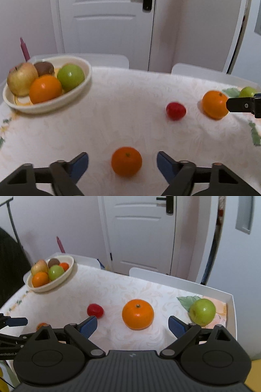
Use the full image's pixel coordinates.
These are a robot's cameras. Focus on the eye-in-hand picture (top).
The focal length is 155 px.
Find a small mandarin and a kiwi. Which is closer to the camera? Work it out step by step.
Small mandarin: pixel (126, 161), depth ≈ 16.8 cm
Kiwi: pixel (44, 68), depth ≈ 30.9 cm
Comparison: 16.8 < 30.9
Closer to the camera: small mandarin
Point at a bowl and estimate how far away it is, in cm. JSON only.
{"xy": [84, 84], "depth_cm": 26.5}
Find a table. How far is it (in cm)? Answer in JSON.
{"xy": [125, 125], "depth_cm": 24.5}
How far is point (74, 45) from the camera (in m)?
1.190
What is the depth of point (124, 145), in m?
0.218
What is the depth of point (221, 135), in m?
0.232
